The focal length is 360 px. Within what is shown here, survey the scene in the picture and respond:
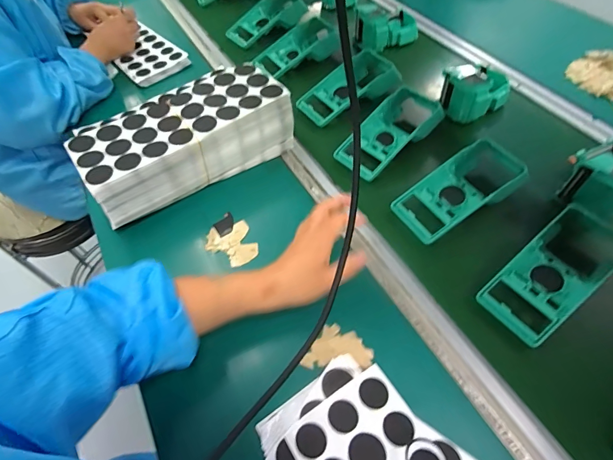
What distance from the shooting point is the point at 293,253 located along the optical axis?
39.3cm

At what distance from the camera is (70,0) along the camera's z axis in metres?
0.83

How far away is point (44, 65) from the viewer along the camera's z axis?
0.63 meters

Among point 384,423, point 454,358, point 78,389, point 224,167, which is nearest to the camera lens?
point 78,389

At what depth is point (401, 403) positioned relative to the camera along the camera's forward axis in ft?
1.17

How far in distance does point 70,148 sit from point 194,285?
288 mm

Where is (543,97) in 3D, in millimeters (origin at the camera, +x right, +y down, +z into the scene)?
(429, -241, 649)

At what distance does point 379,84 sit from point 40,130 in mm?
597

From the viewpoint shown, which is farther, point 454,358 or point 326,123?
point 326,123

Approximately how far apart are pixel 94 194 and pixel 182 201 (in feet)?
0.42

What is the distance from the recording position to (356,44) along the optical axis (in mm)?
788

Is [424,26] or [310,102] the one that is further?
[424,26]

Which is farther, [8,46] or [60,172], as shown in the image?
[60,172]

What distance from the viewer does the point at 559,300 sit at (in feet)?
1.38

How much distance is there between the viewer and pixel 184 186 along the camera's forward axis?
0.53m

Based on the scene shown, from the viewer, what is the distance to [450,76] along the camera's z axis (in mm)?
580

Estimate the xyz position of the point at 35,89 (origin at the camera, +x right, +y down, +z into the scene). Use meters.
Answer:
(-0.450, -0.233, 0.595)

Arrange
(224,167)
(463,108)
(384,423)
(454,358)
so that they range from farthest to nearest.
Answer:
(463,108) > (224,167) > (454,358) > (384,423)

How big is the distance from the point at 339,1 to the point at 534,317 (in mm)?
406

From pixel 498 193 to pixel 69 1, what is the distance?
3.279 ft

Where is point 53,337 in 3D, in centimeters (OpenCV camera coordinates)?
(-19.3, 8.2, 27.3)

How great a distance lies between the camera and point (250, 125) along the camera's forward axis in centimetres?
52.7

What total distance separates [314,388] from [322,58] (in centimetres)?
63.0
